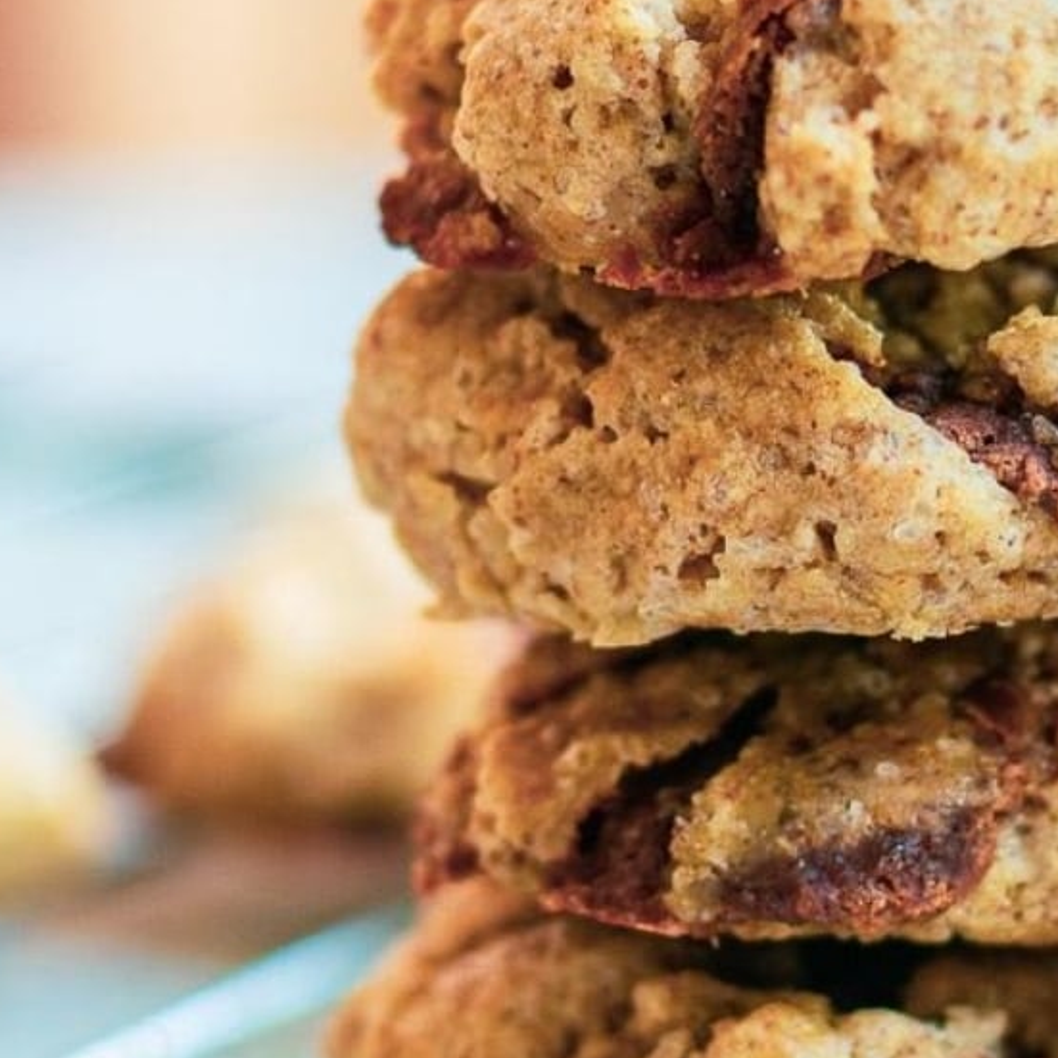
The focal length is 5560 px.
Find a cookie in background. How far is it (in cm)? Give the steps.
Location: (304, 680)
Opposite edges: (112, 774), (480, 619)
Span in the image = sqrt((480 - 112)^2 + (774 - 619)^2) = 399 px
Real span ≈ 3.0 cm
Distance = focal length * real span / span in the image = 5560 * 3.0 / 399 = 41.8 cm
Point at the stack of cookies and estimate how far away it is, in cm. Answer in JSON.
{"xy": [955, 519], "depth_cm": 28.8}
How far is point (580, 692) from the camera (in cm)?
31.9
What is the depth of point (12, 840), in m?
0.393
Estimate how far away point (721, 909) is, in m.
0.300
